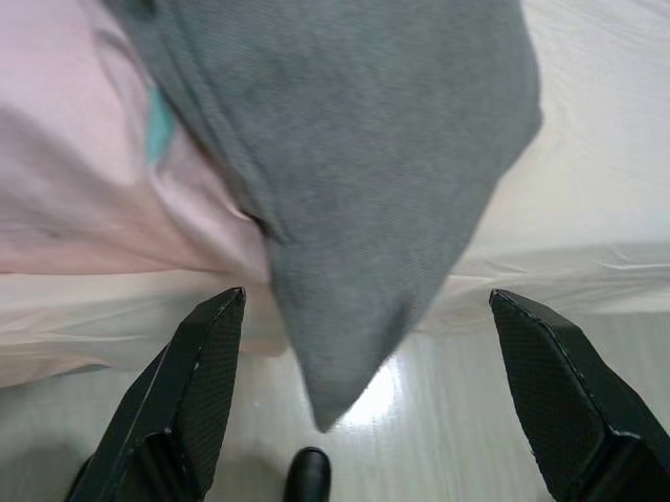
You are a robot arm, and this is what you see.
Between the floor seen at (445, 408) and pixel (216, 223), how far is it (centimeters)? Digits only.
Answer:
66.4
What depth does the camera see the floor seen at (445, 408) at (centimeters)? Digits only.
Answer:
72.7
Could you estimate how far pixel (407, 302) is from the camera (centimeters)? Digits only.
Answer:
17.9
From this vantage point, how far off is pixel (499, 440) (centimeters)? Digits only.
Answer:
72.4
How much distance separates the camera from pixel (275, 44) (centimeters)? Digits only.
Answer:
13.7
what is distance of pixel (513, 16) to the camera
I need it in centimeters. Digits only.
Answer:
22.5
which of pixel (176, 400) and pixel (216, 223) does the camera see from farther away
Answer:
pixel (216, 223)
